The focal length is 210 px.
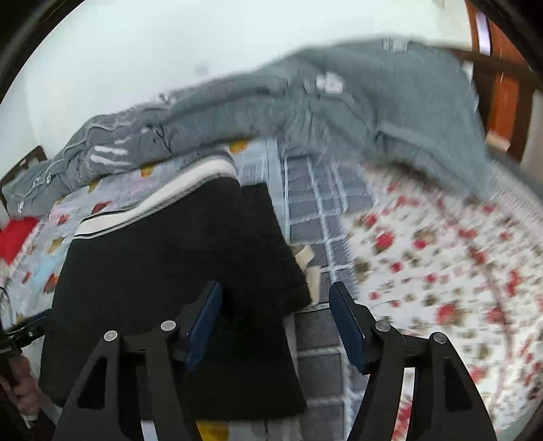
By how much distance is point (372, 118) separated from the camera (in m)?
0.316

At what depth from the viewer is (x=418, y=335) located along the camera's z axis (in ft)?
0.404

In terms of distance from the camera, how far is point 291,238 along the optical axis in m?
0.221

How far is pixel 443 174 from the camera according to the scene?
0.234 metres

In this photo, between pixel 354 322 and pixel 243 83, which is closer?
pixel 354 322

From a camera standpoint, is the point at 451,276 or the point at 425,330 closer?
the point at 425,330

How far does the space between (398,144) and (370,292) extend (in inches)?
9.28

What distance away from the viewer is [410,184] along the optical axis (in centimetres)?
29.8

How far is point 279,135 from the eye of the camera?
0.389m

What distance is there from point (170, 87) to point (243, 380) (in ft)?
2.708

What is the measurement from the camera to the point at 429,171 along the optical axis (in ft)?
0.799

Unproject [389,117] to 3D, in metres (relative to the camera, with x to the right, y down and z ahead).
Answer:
(0.189, -0.189, 0.273)

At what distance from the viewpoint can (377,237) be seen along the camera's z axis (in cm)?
21.6

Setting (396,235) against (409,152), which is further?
(409,152)

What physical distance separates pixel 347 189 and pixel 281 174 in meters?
0.123

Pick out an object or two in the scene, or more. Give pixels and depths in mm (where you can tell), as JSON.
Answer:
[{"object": "floral sheet", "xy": [441, 254], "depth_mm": 177}, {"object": "pants", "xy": [170, 271]}]

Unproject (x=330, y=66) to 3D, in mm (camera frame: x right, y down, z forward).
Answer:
(127, -381, 363)

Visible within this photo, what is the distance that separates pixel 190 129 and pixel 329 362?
17.92 inches
